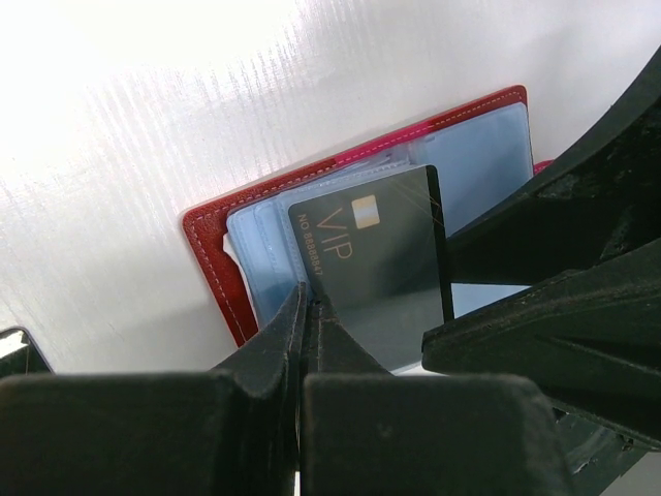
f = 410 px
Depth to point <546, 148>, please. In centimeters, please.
Approximately 20.5 cm.
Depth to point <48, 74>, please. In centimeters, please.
Approximately 10.9 cm.
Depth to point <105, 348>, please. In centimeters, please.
Approximately 13.4 cm.
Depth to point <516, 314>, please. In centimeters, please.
Approximately 10.8 cm.
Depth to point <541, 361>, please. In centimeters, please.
Approximately 11.3 cm.
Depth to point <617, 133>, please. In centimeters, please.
Approximately 12.2 cm.
